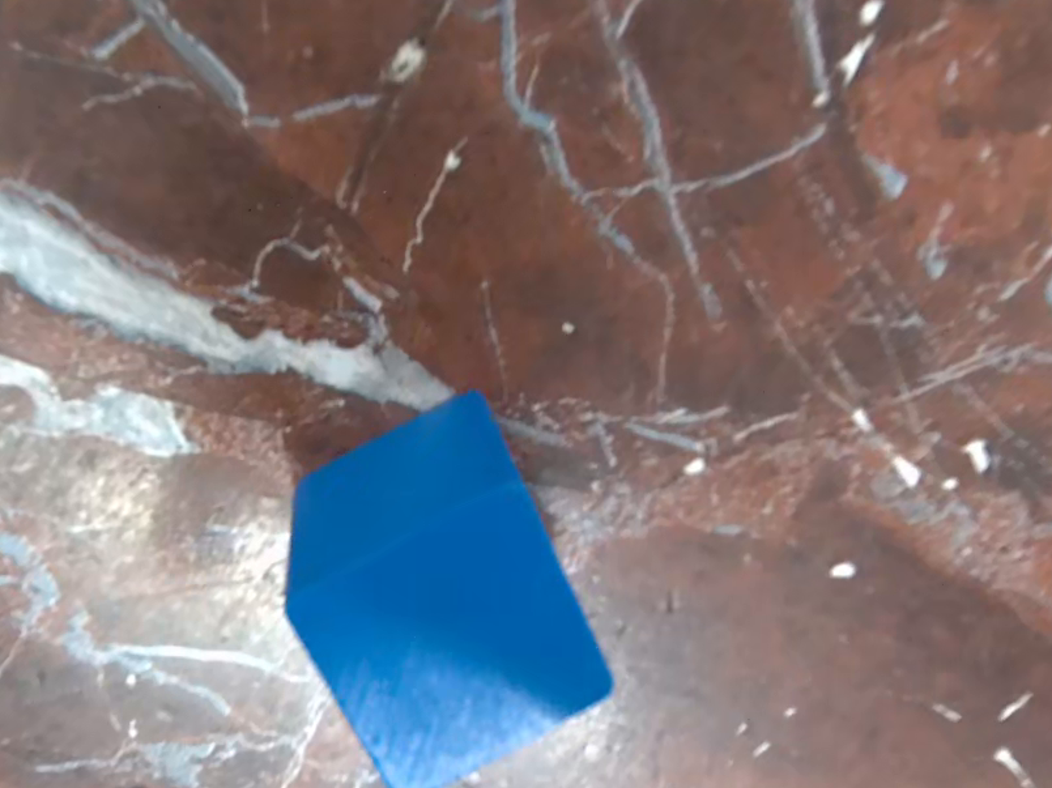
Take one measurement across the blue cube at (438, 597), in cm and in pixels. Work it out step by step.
Physical size ≈ 2.9 cm
Edge pixels: (313, 660), (549, 542)
Size in pixels = √((549 − 313)² + (660 − 542)²) = 264 px
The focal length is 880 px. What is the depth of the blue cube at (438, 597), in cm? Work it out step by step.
Distance from the camera = focal length × physical size ÷ size in pixels = 880 × 2.9 ÷ 264 = 9.7 cm
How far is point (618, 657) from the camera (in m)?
0.138
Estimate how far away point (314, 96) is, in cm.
11.2
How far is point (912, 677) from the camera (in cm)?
14.4
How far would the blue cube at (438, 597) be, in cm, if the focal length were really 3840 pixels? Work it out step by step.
Distance from the camera = focal length × physical size ÷ size in pixels = 3840 × 2.9 ÷ 264 = 42.2 cm
